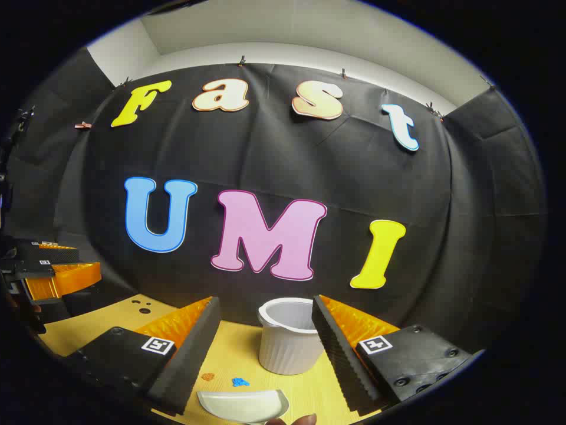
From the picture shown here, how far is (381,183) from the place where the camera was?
50.3 centimetres

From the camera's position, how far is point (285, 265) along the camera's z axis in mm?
500

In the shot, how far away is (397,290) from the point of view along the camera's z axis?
0.529m

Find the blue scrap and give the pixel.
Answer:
[239, 382]

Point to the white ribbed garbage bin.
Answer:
(288, 348)

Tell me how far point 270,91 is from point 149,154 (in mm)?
446

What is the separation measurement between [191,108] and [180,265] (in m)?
0.568

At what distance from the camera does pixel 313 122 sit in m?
0.486

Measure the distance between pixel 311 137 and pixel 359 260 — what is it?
421 mm

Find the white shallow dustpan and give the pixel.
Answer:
(244, 404)

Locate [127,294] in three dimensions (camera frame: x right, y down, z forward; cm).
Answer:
(-59.2, 35.9, 47.4)

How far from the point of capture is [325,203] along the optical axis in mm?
497

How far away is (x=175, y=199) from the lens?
47.4 centimetres

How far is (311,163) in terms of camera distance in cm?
48.9

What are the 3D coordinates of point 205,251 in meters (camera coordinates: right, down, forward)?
(-0.219, 0.125, 0.493)

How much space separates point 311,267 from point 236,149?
42.2 centimetres

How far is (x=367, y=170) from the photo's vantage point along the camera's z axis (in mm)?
499
